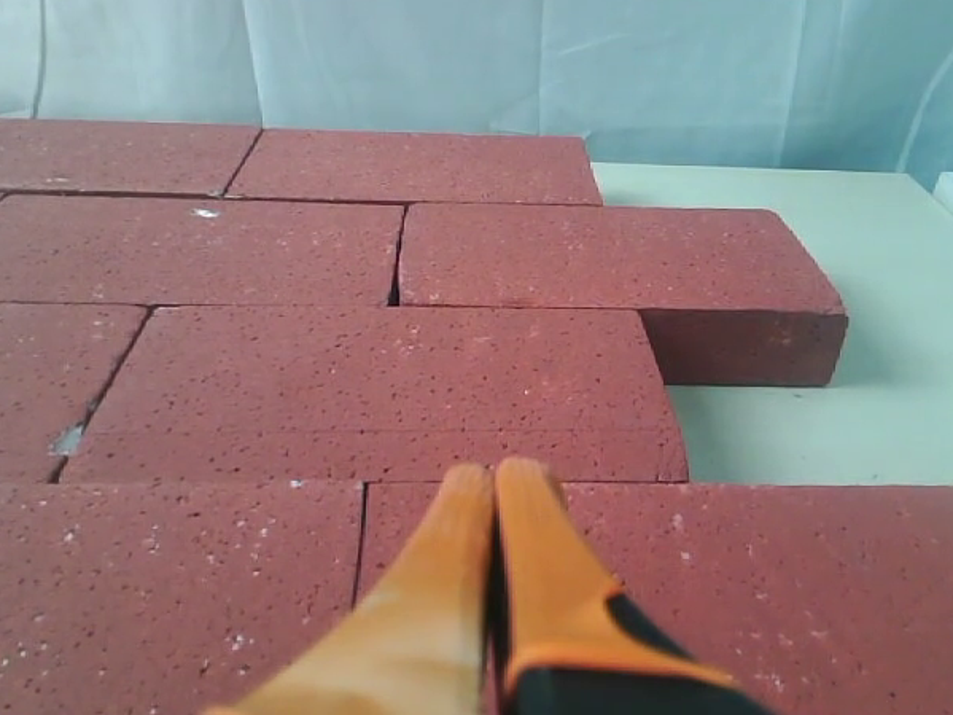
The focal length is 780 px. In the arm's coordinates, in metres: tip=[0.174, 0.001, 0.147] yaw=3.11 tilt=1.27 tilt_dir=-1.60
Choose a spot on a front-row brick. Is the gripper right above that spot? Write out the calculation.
Front-row brick: pixel (151, 601)
Where the gripper would land: below the image
Gap right in the image ≈ -0.105 m
Gap up in the image ≈ 0.066 m
Image right, in the arm's axes = (cos(yaw), sin(yaw)) = (cos(3.11), sin(3.11)) = (-1.000, 0.032)
Image up, in the arm's axes = (-sin(yaw), cos(yaw)) = (-0.032, -1.000)
Move = gap right · image right + gap up · image up = -0.105 · (-1.000, 0.032) + 0.066 · (-0.032, -1.000) = (0.103, -0.069) m
Target = tip + move = (0.174, 0.001) + (0.103, -0.069) = (0.277, -0.068) m
Length of the move = √(0.103² + (-0.069)²) = 0.124 m
Lined up (within 0.02 m)? 0.124 ≥ 0.02, so no
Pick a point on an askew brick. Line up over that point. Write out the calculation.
Askew brick: pixel (247, 392)
Where the gripper would land: below the image
Gap right in the image ≈ -0.103 m
Gap up in the image ≈ 0.169 m
Image right, in the arm's axes = (cos(yaw), sin(yaw)) = (cos(3.11), sin(3.11)) = (-1.000, 0.032)
Image up, in the arm's axes = (-sin(yaw), cos(yaw)) = (-0.032, -1.000)
Move = gap right · image right + gap up · image up = -0.103 · (-1.000, 0.032) + 0.169 · (-0.032, -1.000) = (0.098, -0.172) m
Target = tip + move = (0.174, 0.001) + (0.098, -0.172) = (0.272, -0.171) m
Length of the move = √(0.098² + (-0.172)²) = 0.198 m
Already lined up (within 0.02 m)? 0.198 ≥ 0.02, so no
